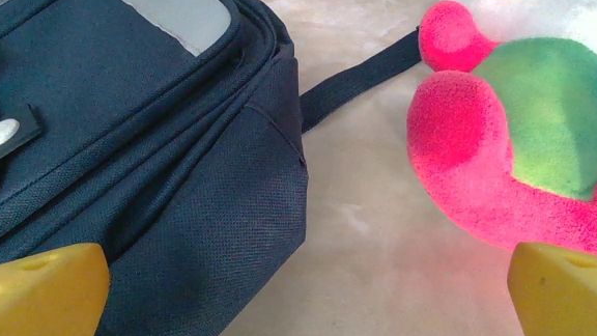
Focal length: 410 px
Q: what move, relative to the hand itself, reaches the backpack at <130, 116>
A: left 0.067 m; up 0.004 m; forward 0.068 m
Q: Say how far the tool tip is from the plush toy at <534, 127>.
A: 0.102 m
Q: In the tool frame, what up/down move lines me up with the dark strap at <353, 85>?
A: down 0.026 m
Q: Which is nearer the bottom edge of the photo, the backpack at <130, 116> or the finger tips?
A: the finger tips
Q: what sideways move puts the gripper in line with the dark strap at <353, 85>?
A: right 0.030 m
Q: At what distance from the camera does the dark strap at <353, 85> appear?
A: 0.258 m
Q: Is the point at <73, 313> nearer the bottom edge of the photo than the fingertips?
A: yes
